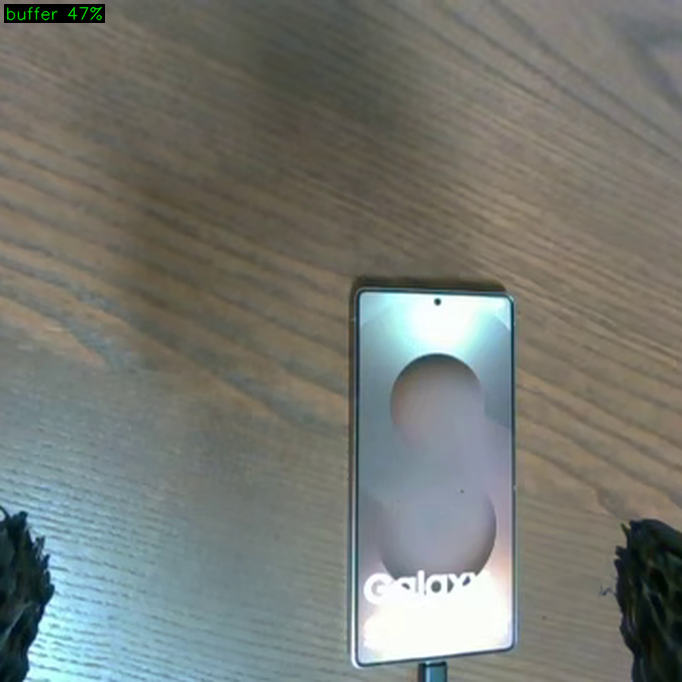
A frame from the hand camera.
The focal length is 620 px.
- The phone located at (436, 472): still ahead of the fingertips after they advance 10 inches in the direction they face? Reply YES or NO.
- NO
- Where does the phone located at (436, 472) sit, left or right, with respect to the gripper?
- right
